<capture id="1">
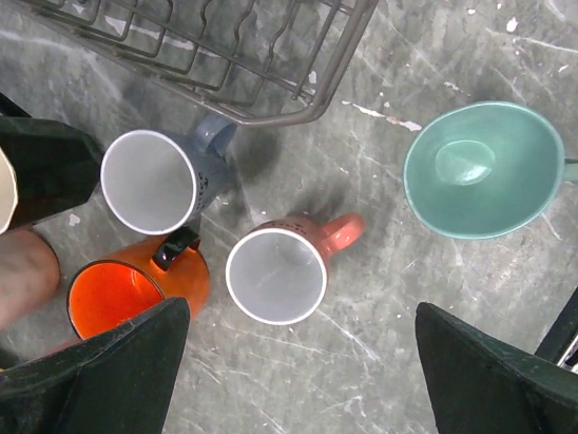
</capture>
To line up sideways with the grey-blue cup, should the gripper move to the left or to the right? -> Left
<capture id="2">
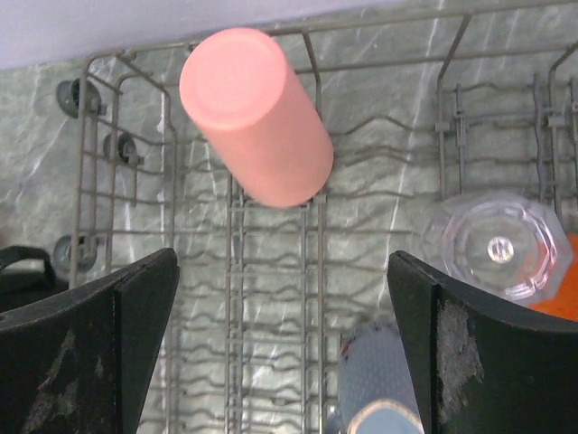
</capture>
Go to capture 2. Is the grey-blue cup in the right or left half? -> Right
